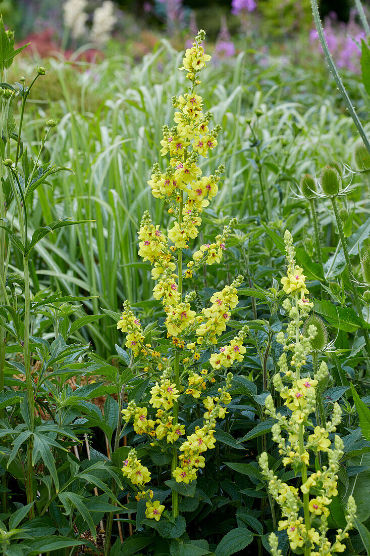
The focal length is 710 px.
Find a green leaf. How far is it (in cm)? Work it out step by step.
Pixel: (300, 257)
Edges: (261, 223), (323, 278)
Apparent size = √((323 − 261)² + (278 − 223)²) = 83 px
True size ≈ 15.5 cm
Distance from the camera = focal length × true size ÷ apparent size = 710 × 15.5 ÷ 83 = 132.6 cm
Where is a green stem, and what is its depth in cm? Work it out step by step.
Pixel: (177, 383)
Edges: (173, 516), (182, 200)
Apparent size = √((182 − 173)² + (516 − 200)²) = 316 px
True size ≈ 48.0 cm
Distance from the camera = focal length × true size ÷ apparent size = 710 × 48.0 ÷ 316 = 107.8 cm
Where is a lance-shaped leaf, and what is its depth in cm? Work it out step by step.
Pixel: (51, 229)
Edges: (28, 245), (90, 220)
Apparent size = √((90 − 28)² + (245 − 220)²) = 67 px
True size ≈ 9.6 cm
Distance from the camera = focal length × true size ÷ apparent size = 710 × 9.6 ÷ 67 = 101.7 cm
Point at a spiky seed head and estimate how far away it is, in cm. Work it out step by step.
Pixel: (319, 332)
Edges: (311, 315), (321, 351)
Apparent size = √((321 − 311)² + (351 − 315)²) = 37 px
True size ≈ 5.8 cm
Distance from the camera = focal length × true size ÷ apparent size = 710 × 5.8 ÷ 37 = 111.3 cm
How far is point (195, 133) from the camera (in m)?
1.074
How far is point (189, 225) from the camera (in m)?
1.092
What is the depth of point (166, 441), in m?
1.092
